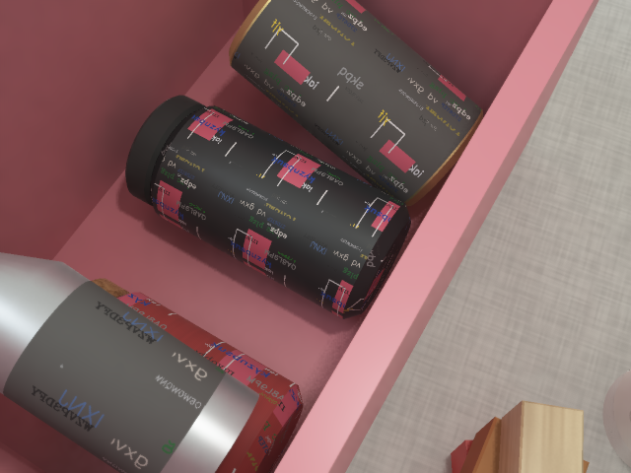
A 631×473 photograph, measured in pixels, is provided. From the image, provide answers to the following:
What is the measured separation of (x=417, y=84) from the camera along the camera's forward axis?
366 mm

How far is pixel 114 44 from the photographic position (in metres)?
0.359

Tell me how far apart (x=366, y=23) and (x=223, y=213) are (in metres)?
0.116

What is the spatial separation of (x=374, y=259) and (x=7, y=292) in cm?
15.6

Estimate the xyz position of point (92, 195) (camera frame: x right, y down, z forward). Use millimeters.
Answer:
(-120, -22, 409)

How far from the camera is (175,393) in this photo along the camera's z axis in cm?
25.9

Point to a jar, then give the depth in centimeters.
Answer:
[267, 204], 35.1 centimeters

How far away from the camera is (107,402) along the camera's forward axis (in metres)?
0.254

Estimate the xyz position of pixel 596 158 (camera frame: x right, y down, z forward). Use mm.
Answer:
(162, -45, 439)

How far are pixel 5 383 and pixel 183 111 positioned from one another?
0.166 m

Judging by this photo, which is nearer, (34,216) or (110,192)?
(34,216)

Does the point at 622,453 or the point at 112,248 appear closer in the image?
the point at 622,453

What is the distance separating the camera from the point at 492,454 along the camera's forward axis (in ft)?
0.964

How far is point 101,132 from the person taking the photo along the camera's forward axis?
1.267ft

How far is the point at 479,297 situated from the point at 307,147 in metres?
0.128

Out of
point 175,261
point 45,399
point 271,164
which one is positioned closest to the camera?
point 45,399

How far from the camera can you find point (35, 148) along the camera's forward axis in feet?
1.123

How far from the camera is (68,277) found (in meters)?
0.270
